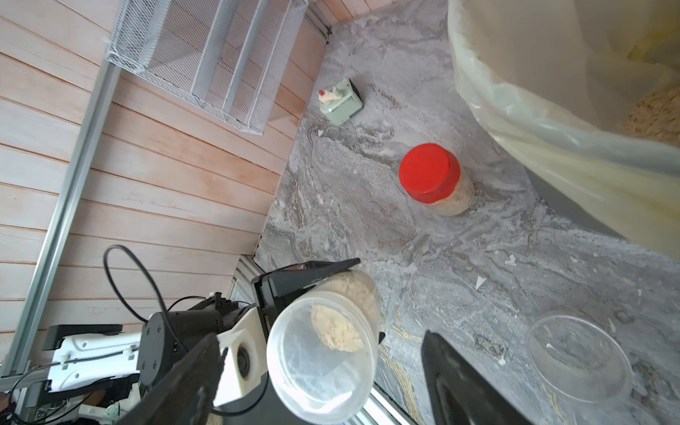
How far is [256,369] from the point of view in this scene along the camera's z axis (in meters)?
0.17

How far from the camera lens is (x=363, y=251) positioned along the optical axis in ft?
1.64

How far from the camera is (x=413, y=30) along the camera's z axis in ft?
1.74

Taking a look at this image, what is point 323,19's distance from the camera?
2.360 ft

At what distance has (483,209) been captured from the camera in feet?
1.26

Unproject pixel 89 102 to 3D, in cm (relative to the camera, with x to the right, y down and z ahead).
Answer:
(-47.9, -19.7, 43.2)

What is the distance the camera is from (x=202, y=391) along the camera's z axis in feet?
0.26

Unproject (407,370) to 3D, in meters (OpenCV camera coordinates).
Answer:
(0.107, 0.240, 0.407)

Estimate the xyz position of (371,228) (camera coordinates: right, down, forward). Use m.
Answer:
(0.062, 0.029, 0.499)

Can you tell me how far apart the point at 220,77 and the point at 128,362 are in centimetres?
53.0

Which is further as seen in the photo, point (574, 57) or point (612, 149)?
point (574, 57)

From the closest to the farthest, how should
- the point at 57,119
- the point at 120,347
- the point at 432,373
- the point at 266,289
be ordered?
the point at 432,373 → the point at 266,289 → the point at 120,347 → the point at 57,119

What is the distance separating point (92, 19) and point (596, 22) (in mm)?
737

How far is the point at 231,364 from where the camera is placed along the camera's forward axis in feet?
0.49

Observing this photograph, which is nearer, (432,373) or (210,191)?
(432,373)

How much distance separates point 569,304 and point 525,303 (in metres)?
0.04

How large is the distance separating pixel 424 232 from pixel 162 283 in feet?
2.27

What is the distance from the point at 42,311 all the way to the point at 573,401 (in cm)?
89.6

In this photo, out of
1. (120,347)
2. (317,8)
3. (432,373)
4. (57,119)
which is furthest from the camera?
(317,8)

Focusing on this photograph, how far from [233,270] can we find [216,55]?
57.5 cm

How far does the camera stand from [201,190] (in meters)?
0.65

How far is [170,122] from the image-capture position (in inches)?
21.91
